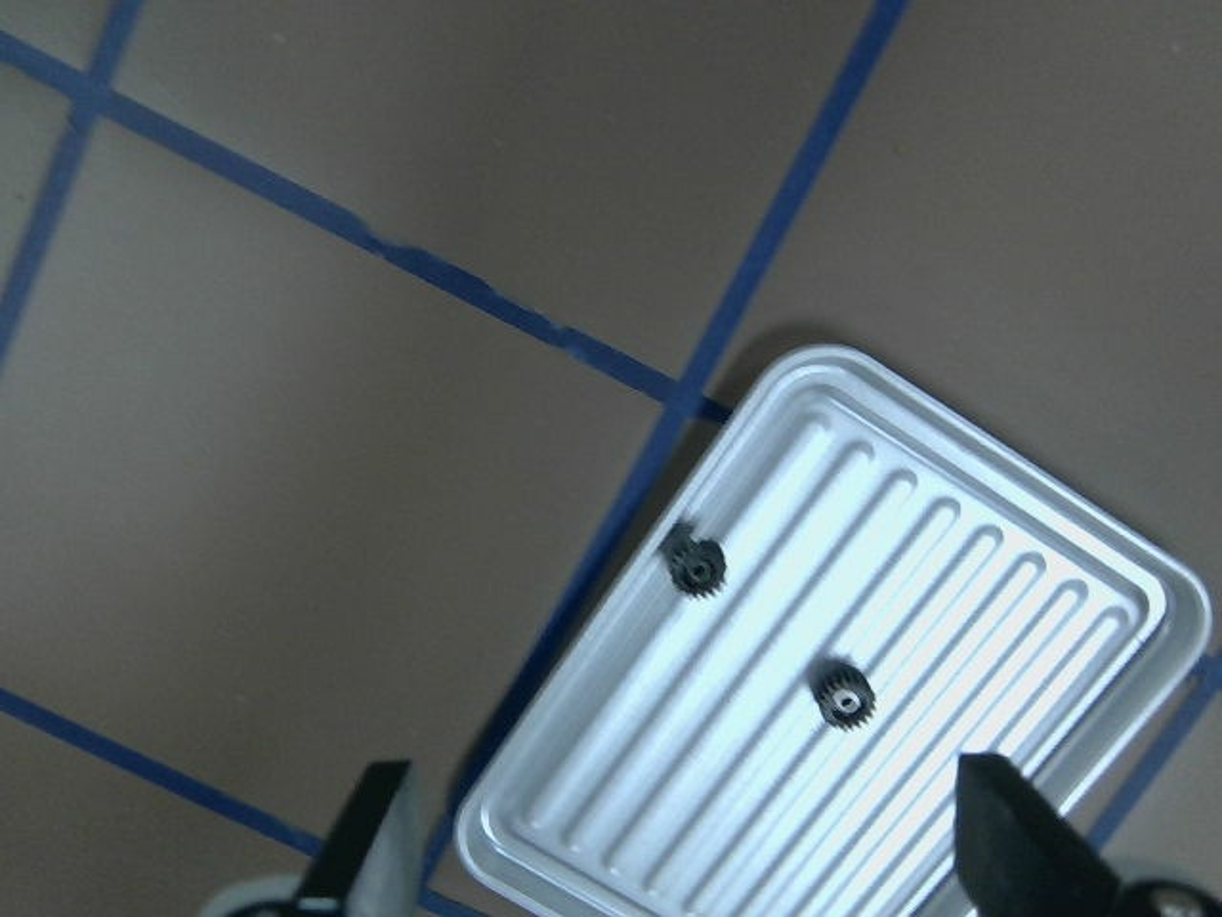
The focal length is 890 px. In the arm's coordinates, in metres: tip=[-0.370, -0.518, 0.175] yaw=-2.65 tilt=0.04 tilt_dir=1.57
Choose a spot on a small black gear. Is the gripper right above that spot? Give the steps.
Small black gear: at (694, 562)
Spot straight below the gripper: (656, 544)
Gap right in the image ≈ 0.014 m
Gap up in the image ≈ -0.006 m
Image right, in the arm's axes = (cos(yaw), sin(yaw)) = (cos(-2.65), sin(-2.65)) = (-0.882, -0.472)
Image up, in the arm's axes = (-sin(yaw), cos(yaw)) = (0.472, -0.882)
Move = gap right * image right + gap up * image up = 0.014 * (-0.882, -0.472) + (-0.006) * (0.472, -0.882) = (-0.015, -0.001) m
Target = tip + move = (-0.370, -0.518) + (-0.015, -0.001) = (-0.385, -0.519) m
Distance to move = sqrt((-0.015)^2 + (-0.001)^2) = 0.015 m
Lined up (within 0.02 m)? 0.015 < 0.02, so yes
